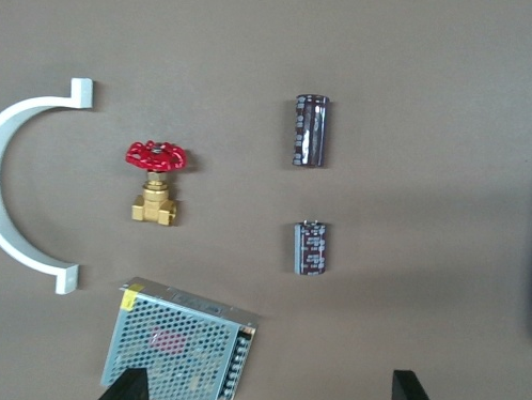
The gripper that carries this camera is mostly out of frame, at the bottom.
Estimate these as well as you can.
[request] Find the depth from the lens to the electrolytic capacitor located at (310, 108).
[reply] 358 mm.
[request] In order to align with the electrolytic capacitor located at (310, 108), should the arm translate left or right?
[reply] Right.
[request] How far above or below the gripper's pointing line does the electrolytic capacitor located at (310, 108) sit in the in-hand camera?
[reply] 154 mm up.
